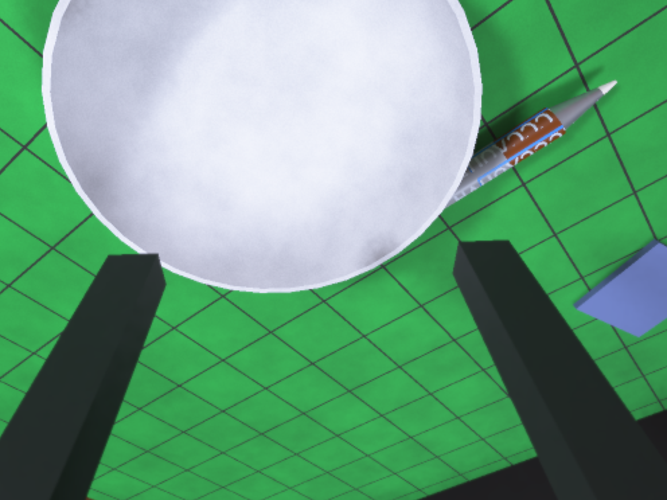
For the bowl @ [261, 86] versus the tile @ [638, 290], the item nearer the tool tip is the bowl.
From the wrist cam's viewpoint, getting the tool on the surface at [391, 49] means going up.
The alignment correction needed for the surface at [513, 71] in the tool frame is 10.7 cm right and 1.1 cm up.
The approach-axis offset between the TCP and the surface at [472, 131] is 8.6 cm.
From the fingertips, the distance to the marker @ [525, 140] comes to 16.6 cm.
